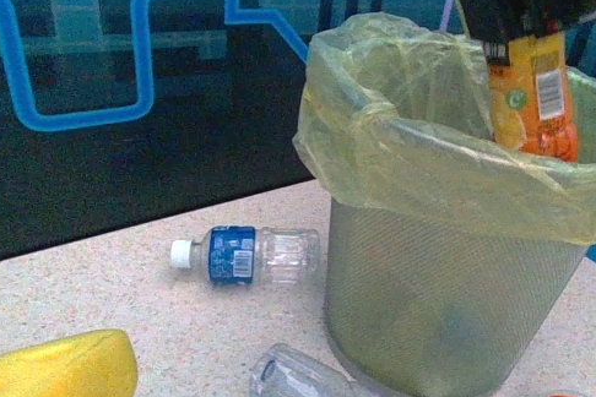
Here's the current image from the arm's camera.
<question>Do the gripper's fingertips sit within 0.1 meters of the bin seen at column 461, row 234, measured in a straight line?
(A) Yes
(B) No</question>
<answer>(B) No</answer>
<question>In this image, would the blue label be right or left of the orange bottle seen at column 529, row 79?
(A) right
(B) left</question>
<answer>(B) left</answer>
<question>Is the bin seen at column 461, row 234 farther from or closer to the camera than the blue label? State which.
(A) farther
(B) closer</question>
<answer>(B) closer</answer>
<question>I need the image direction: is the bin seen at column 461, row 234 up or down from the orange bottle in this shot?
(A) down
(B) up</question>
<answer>(A) down</answer>
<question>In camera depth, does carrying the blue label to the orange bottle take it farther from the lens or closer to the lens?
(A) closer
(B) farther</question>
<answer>(A) closer</answer>
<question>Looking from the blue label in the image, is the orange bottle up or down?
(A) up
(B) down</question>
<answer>(A) up</answer>
